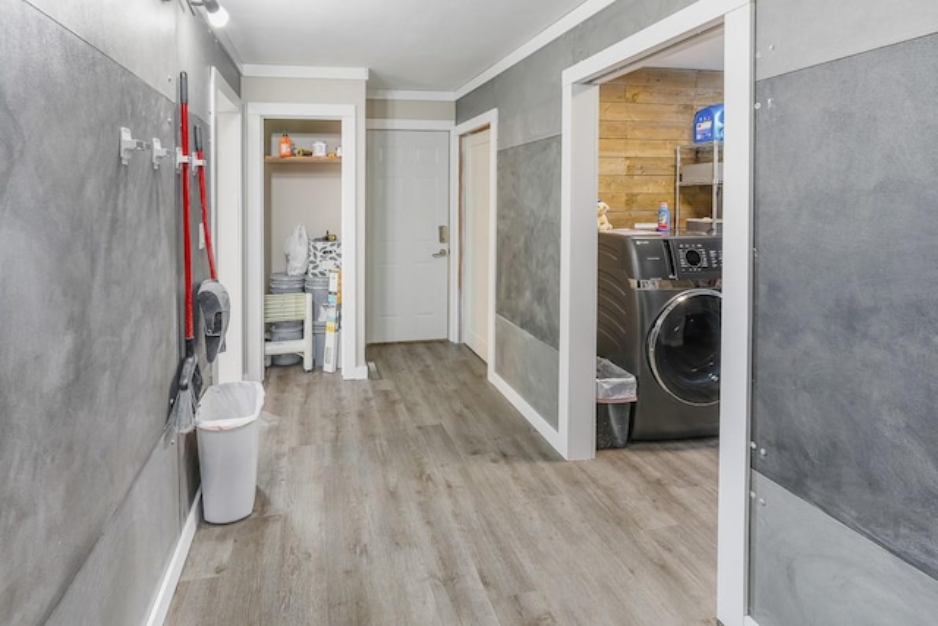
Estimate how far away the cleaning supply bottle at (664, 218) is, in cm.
452.9
